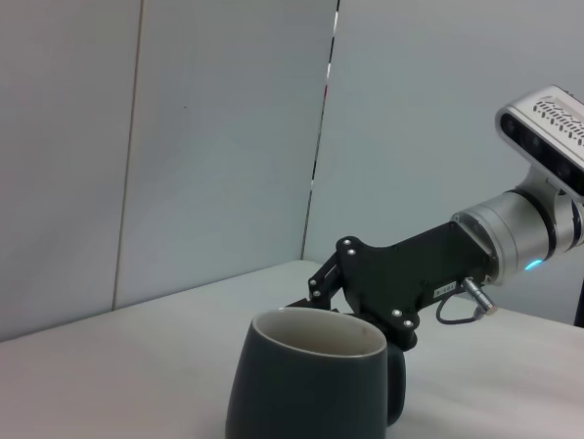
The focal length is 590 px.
**Question:** Is the camera closer to the surface at (289, 285) than to the surface at (42, 206)?
**Answer:** No.

**Question:** Estimate how far from the lens the surface at (311, 96) is. Answer in a sentence.
**Answer:** From the lens, the surface at (311, 96) is about 33.8 inches away.

**Question:** Depth estimate for the surface at (269, 60), please. Answer in a sentence.
**Answer:** The surface at (269, 60) lies at roughly 29.1 inches from the camera.

**Question:** How distant is the surface at (42, 206) from the surface at (314, 204)? Answer in a sentence.
**Answer:** In the real scene, the surface at (314, 204) and the surface at (42, 206) are separated by 20.4 inches, point to point.

**Question:** Is it the surface at (561, 25) or the surface at (314, 204) that's farther from the camera? Answer in a sentence.
**Answer:** Checking the surface at (561, 25) against the surface at (314, 204), the farther from the camera turns out to be the surface at (314, 204).

